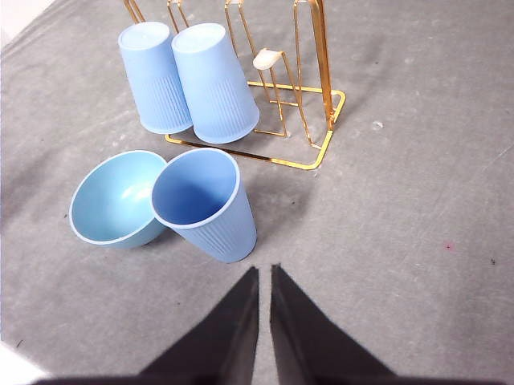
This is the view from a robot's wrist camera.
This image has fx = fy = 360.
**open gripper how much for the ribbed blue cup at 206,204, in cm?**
8 cm

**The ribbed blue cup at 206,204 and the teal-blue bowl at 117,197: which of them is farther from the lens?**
The teal-blue bowl

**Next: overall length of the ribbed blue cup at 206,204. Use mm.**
109 mm

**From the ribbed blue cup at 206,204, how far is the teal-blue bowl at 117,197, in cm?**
14 cm

